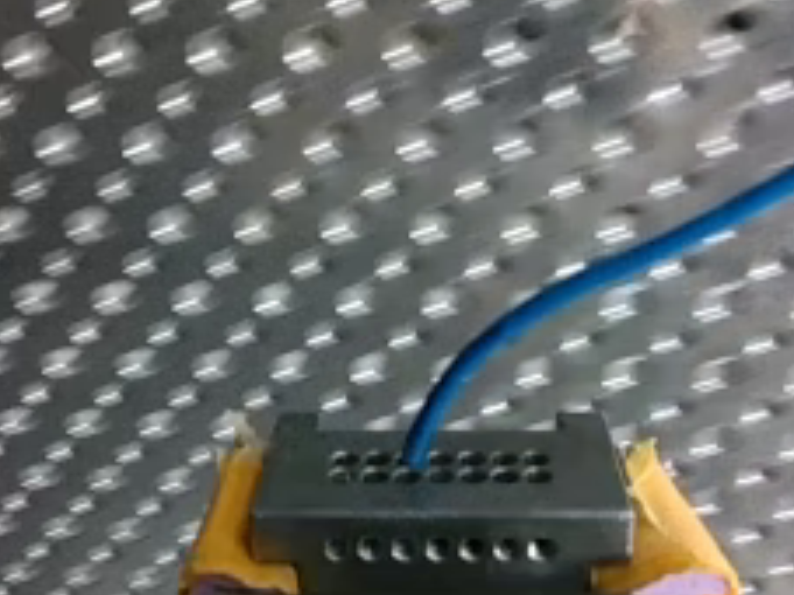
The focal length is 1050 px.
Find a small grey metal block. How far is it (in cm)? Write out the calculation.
Position in the image: (501, 523)
Endpoints: (253, 504), (627, 504)
Size in pixels = 627 - 253 = 374 px
True size ~ 4.1 cm
Distance from the camera = focal length * true size / size in pixels = 1050 * 4.1 / 374 = 11.5 cm
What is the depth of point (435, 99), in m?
0.213
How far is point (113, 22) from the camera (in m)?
0.213
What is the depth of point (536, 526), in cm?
11.2
